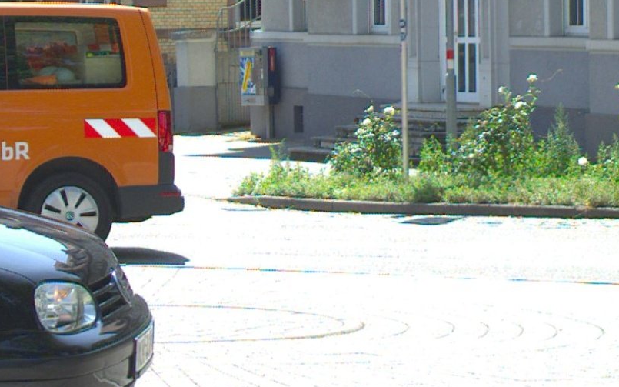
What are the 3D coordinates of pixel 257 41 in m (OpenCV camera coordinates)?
(-1.05, -3.07, 53.49)

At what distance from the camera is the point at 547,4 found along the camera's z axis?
3731 cm

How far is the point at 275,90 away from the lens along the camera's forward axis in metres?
46.6

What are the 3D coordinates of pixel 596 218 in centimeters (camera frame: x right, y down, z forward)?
(268, 23, 2484)

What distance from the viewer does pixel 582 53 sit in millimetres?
36506

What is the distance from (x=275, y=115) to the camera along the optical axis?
47532 millimetres

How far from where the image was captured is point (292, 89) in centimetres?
4627

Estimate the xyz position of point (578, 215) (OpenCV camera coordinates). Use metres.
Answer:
(2.53, 0.21, 24.94)

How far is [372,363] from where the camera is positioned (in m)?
12.3

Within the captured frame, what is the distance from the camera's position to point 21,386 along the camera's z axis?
25.2 feet

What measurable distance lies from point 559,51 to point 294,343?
24.1 metres

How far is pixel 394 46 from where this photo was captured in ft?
135

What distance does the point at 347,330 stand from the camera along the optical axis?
14174 millimetres
